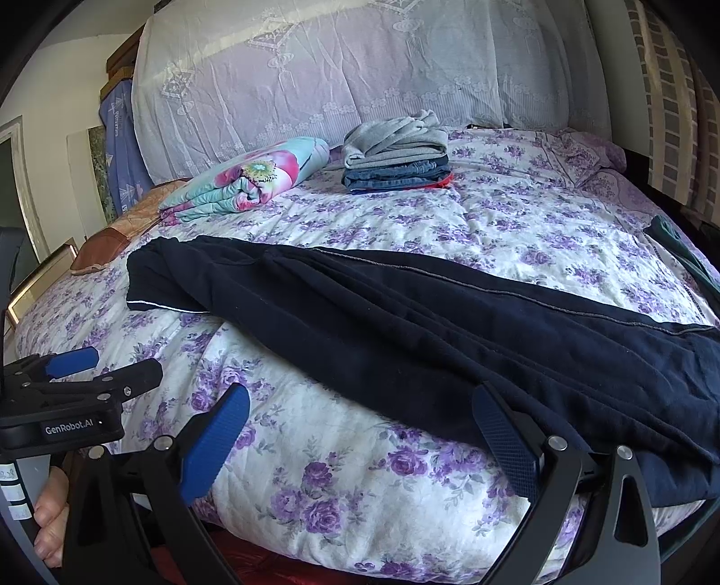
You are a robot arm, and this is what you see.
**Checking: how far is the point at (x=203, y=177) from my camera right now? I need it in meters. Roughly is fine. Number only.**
0.65

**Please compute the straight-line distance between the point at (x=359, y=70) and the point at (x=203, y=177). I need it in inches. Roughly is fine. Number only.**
23

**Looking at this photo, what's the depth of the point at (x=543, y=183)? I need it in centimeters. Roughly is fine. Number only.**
53

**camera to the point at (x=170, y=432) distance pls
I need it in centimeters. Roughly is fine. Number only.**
16

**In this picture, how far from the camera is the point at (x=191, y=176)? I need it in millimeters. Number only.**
953

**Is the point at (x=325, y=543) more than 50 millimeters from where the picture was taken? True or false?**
true

